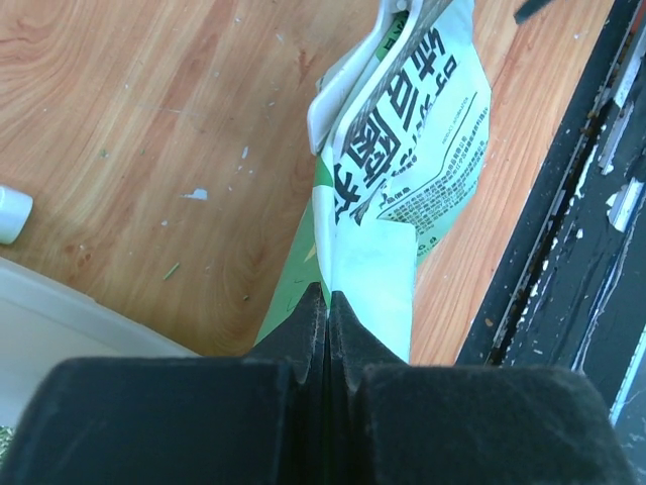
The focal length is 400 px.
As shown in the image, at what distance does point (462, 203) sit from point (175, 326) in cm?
19.7

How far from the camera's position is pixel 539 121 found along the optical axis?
0.316m

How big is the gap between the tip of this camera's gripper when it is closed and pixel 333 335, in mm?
54

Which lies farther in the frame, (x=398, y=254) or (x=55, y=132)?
(x=55, y=132)

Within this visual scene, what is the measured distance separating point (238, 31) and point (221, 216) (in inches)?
4.90

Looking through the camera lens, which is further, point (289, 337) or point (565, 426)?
point (289, 337)

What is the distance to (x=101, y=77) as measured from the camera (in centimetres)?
24.4

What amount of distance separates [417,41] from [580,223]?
0.245 m

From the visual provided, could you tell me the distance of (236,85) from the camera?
263mm

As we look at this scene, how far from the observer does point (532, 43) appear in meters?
0.313

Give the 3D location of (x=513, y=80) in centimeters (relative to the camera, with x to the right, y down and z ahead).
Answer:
(14.6, -13.1, 31.0)

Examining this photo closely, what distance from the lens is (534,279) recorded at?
1.062 ft

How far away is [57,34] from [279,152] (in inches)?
5.93

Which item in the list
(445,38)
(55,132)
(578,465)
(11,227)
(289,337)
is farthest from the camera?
(55,132)

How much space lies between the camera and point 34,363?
14.4 cm

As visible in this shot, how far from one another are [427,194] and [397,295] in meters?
0.055

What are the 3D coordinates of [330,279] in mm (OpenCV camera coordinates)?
(0, 10, 125)

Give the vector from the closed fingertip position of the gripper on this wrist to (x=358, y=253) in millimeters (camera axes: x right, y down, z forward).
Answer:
(14, -15, 34)

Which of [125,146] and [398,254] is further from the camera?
[125,146]

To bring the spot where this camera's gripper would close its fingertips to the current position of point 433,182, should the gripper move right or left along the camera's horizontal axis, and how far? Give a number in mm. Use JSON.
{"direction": "right", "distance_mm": 53}

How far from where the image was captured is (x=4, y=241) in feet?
0.707

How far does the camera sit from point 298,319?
10.6 cm

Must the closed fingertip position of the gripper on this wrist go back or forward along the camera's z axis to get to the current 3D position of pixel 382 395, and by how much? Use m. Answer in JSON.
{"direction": "back", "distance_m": 0.117}

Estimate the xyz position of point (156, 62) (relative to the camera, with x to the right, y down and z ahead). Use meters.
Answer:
(-0.111, -0.118, 0.251)

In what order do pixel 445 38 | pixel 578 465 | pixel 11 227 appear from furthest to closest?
1. pixel 11 227
2. pixel 445 38
3. pixel 578 465

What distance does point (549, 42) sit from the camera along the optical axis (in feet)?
1.038

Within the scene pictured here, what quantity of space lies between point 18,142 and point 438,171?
0.809 ft
